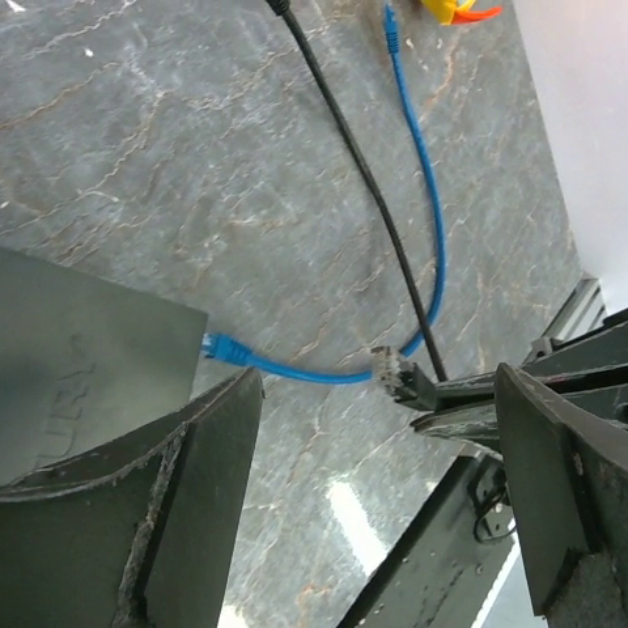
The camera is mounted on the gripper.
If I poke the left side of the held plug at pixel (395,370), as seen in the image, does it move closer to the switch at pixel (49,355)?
No

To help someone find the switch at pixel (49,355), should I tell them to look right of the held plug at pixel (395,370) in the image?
No

